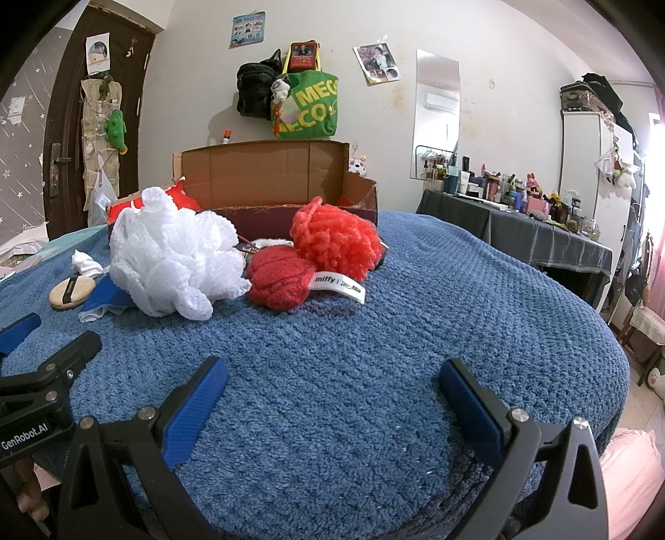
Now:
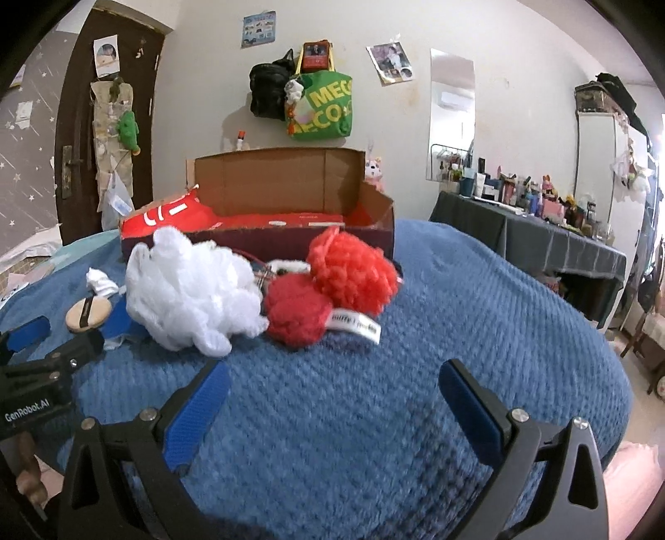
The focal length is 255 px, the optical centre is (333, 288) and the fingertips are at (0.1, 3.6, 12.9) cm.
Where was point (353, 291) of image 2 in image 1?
[335, 253]
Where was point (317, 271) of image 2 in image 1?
[300, 238]
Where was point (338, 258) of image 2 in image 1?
[321, 224]
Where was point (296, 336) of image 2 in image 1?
[279, 297]
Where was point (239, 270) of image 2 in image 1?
[223, 232]
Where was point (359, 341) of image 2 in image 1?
[343, 306]
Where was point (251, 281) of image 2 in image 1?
[234, 245]
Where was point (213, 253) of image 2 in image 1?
[198, 215]
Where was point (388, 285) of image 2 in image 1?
[371, 248]
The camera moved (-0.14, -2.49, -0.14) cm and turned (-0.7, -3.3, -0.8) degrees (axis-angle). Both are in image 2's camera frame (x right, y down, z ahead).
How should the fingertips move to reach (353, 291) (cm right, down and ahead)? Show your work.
In image 1: (335, 253)
Lens distortion: small
Without the rotation = (335, 253) rotated by (0.7, 3.3, 0.8) degrees = (350, 250)
Disparity in y = 250 − 291 = -41 px
Pixels from centre = 250 − 288 = -38 px
Depth = (focal length × move down − pixels from centre × move ahead) / disparity = (255 × (-2.49) − (-38) × (-0.14)) / (-41) = (-634.95 − 5.32) / (-41) = -640.27 / (-41) = 15.6 cm
Right of the camera = (x − centre x) × depth / focal length = (353 − 333) × 15.6 / 255 = 1.2 cm
Down from the camera = (y − centre y) × depth / focal length = (291 − 288) × 15.6 / 255 = 0.2 cm
From the fingertips = (right, down, depth) − fingertips = (1.2, 0.2, 15.6) − (0.1, 3.6, 12.9) = (1.1, -3.4, 2.7) cm
Between the fingers? no
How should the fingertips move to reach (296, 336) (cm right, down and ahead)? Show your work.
In image 1: (279, 297)
Lens distortion: small
Without the rotation = (279, 297) rotated by (0.7, 3.3, 0.8) degrees = (294, 293)
Disparity in y = 293 − 336 = -43 px
Pixels from centre = 293 − 288 = 5 px
Depth = (focal length × move down − pixels from centre × move ahead) / disparity = (255 × (-2.49) − 5 × (-0.14)) / (-43) = (-634.95 − (-0.7)) / (-43) = -634.25 / (-43) = 14.8 cm
Right of the camera = (x − centre x) × depth / focal length = (296 − 333) × 14.8 / 255 = -2.1 cm
Down from the camera = (y − centre y) × depth / focal length = (336 − 288) × 14.8 / 255 = 2.8 cm
From the fingertips = (right, down, depth) − fingertips = (-2.1, 2.8, 14.8) − (0.1, 3.6, 12.9) = (-2.2, -0.8, 1.9) cm
Between the fingers? no
